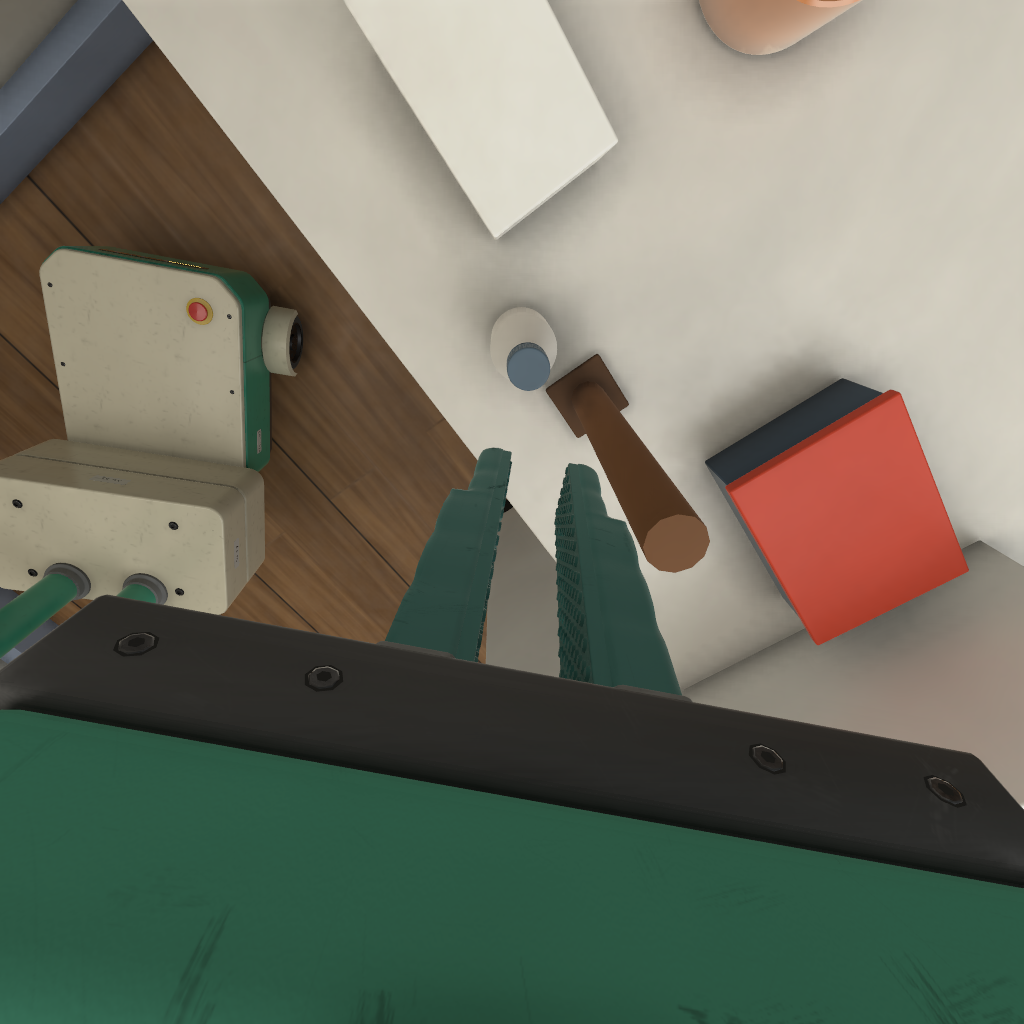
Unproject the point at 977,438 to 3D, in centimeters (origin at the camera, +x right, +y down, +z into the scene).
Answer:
(41.4, -6.5, 49.0)

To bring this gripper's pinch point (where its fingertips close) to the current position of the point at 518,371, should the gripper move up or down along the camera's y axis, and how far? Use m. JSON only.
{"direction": "up", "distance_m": 0.074}

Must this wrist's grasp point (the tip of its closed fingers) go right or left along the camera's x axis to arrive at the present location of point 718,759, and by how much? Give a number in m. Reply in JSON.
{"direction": "right", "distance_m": 0.018}

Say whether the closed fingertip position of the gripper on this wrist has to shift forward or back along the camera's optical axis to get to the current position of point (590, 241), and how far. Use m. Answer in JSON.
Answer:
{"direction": "forward", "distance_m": 0.208}

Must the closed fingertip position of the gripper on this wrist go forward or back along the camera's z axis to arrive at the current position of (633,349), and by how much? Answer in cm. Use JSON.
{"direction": "forward", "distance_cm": 24.2}

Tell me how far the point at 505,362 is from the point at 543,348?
0.026 metres

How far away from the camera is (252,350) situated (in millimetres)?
1107

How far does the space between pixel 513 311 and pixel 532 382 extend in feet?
0.351

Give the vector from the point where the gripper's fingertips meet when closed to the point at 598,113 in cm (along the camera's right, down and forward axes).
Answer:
(4.1, -21.8, 10.7)

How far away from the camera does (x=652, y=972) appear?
47 mm

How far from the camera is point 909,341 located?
1.484ft

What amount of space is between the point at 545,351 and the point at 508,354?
0.96 inches

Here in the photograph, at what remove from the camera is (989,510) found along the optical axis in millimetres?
521

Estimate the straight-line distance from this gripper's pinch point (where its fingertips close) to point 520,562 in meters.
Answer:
0.877

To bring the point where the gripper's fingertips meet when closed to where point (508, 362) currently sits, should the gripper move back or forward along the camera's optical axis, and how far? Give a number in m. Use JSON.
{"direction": "forward", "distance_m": 0.118}

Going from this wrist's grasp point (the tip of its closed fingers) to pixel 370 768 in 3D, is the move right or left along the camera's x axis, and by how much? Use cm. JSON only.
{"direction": "left", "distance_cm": 2.4}

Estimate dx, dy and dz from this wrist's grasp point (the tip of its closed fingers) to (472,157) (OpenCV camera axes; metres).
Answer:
(-0.031, -0.198, 0.115)

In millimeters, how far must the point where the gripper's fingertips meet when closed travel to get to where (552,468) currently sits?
288

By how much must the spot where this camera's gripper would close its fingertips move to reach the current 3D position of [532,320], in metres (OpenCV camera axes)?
(0.006, -0.121, 0.167)

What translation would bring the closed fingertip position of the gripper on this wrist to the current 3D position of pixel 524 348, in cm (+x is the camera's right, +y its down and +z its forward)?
(-0.1, -8.6, 11.4)
